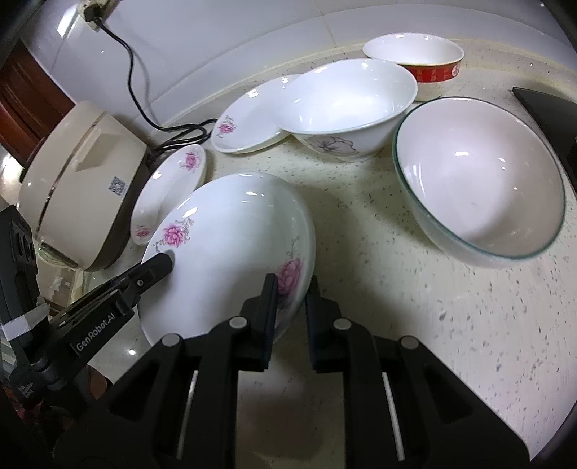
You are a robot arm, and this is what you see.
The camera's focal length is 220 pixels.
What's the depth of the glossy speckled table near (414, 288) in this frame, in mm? 112
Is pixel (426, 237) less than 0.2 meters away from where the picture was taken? yep
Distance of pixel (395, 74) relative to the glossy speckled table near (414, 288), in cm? 16.0
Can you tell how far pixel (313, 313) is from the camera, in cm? 8.3
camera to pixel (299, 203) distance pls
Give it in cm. 12.9
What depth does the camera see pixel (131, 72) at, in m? 0.243
